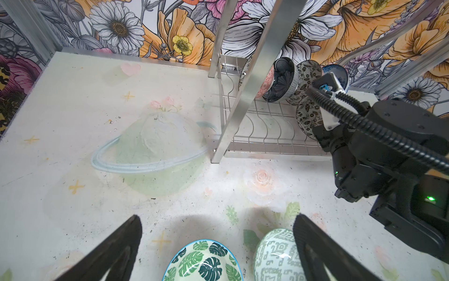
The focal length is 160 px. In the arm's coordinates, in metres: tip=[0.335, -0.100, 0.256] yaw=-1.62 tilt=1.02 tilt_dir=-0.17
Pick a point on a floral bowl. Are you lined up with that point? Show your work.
Floral bowl: at (204, 260)
Spot straight below the gripper: (192, 234)
Offset right in the picture ≈ 0.024 m
Offset up in the picture ≈ -0.038 m
Picture right, in the arm's axes = (cos(yaw), sin(yaw)) = (cos(-1.62), sin(-1.62)) = (-0.049, -0.999)
Picture up, in the arm's axes = (-sin(yaw), cos(yaw)) = (0.999, -0.049)
Move = offset right × picture right + offset up × picture up = 0.024 × (-0.049, -0.999) + (-0.038) × (0.999, -0.049) = (-0.039, -0.022) m
Target = tip + move = (0.335, -0.100) + (-0.039, -0.022) = (0.296, -0.122) m
Distance to move = √((-0.039)² + (-0.022)²) = 0.045 m
Lined up (within 0.02 m)? 0.045 ≥ 0.02, so no
